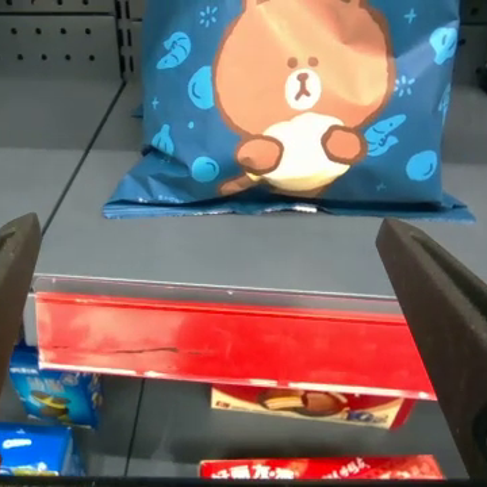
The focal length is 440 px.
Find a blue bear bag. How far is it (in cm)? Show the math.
Pixel: (298, 85)
Edge pixels: (143, 107), (446, 110)
Apparent span = sqrt((446 - 143)^2 + (110 - 107)^2) = 303 px
True span: about 15.3 cm
Distance = focal length * true span / apparent span = 440 * 15.3 / 303 = 22.2 cm
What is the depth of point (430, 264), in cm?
10.0
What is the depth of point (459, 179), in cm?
27.8
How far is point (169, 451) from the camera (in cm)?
55.1
